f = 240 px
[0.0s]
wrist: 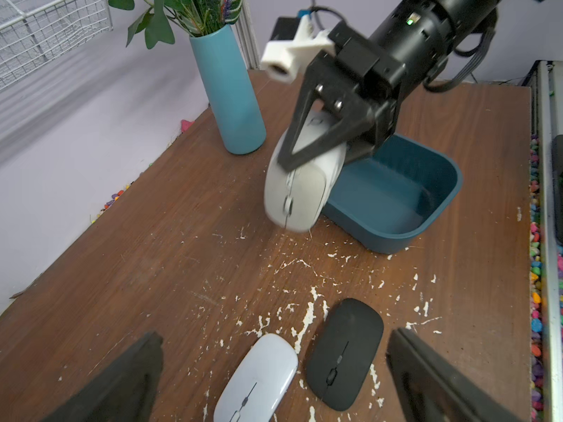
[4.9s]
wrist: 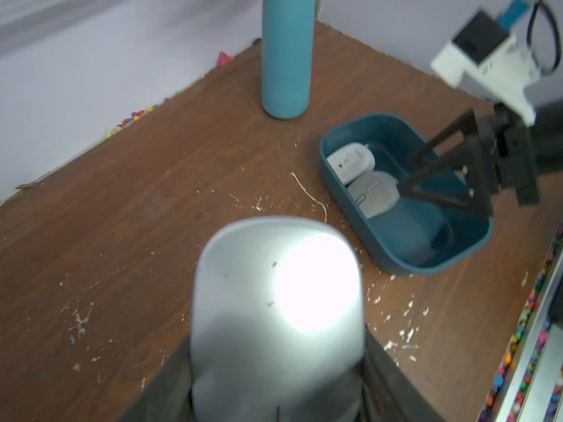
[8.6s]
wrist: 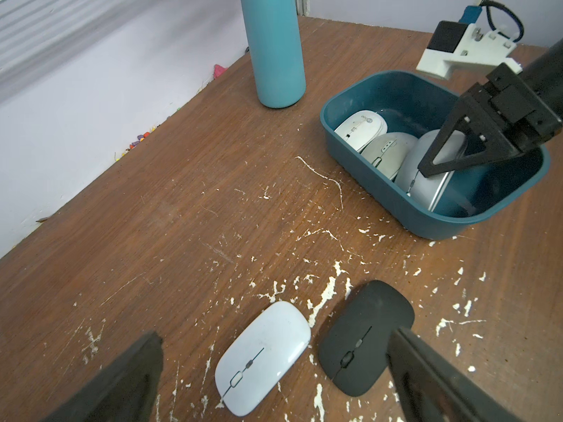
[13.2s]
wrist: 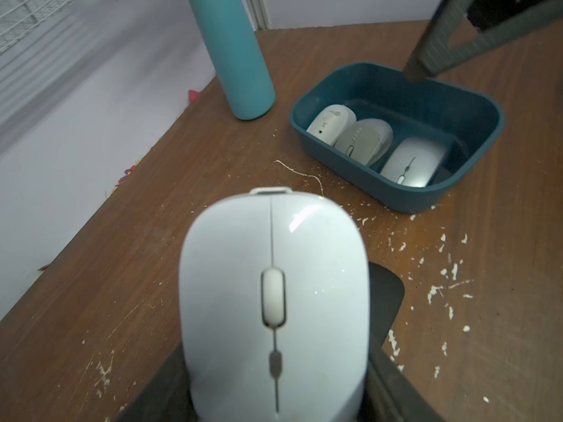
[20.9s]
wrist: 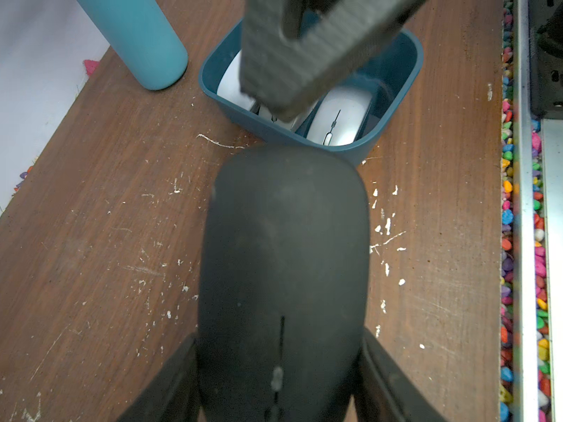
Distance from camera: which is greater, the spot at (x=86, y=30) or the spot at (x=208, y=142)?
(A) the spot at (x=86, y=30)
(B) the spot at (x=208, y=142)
(A) the spot at (x=86, y=30)
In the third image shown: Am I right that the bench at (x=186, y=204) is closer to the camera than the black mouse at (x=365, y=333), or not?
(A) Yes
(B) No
(B) No
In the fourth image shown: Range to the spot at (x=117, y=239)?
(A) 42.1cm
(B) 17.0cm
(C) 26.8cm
(A) 42.1cm
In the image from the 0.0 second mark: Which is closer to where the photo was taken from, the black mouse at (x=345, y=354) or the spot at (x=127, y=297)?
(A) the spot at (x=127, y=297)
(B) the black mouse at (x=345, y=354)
(B) the black mouse at (x=345, y=354)
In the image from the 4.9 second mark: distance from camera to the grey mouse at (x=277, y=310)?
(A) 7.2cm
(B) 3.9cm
(A) 7.2cm
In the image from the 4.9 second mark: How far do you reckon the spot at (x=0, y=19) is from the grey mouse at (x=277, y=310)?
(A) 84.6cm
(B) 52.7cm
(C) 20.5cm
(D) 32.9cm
(B) 52.7cm
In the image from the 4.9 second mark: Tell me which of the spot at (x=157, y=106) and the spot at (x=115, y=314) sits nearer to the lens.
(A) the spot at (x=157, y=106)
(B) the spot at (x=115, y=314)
(B) the spot at (x=115, y=314)
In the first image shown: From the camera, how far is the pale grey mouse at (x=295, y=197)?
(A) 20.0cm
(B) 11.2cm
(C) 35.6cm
(A) 20.0cm
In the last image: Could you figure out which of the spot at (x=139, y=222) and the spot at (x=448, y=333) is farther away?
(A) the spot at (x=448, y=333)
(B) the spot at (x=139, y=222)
(B) the spot at (x=139, y=222)
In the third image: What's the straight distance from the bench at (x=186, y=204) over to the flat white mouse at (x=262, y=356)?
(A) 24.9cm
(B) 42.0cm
(A) 24.9cm
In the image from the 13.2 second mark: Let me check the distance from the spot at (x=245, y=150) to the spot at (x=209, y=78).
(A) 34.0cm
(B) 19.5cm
(A) 34.0cm
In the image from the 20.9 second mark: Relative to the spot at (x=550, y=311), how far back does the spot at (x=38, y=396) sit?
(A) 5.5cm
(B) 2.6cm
(A) 5.5cm
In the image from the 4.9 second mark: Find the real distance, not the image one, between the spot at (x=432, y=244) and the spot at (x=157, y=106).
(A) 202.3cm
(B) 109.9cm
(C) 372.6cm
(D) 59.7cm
(D) 59.7cm
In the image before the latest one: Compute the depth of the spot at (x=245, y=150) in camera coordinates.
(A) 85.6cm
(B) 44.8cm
(B) 44.8cm
